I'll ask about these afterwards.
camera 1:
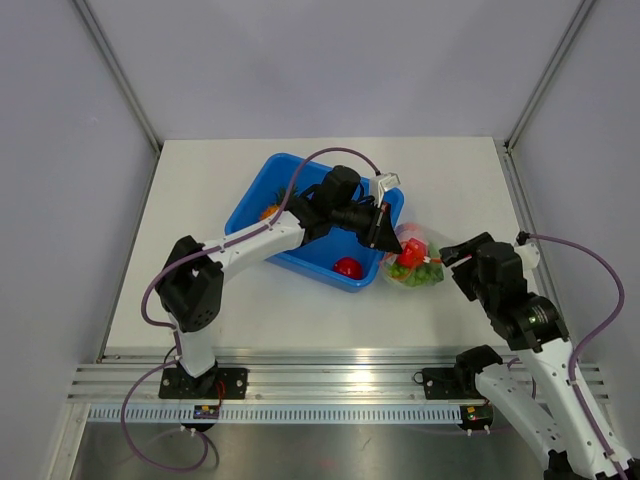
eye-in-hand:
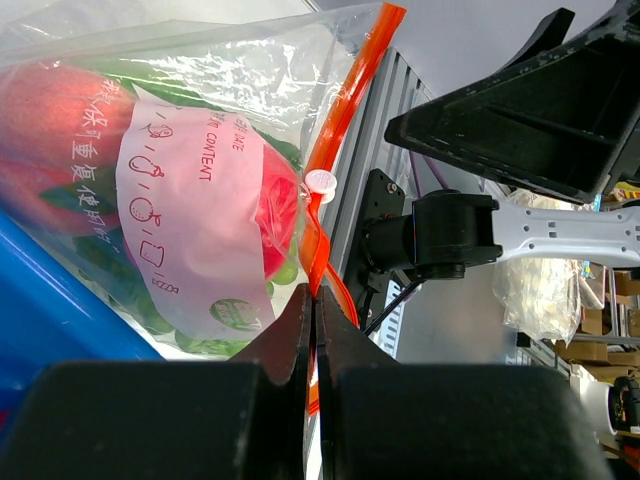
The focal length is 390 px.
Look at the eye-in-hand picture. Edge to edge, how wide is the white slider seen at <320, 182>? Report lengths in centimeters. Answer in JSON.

{"result_cm": 1.2}

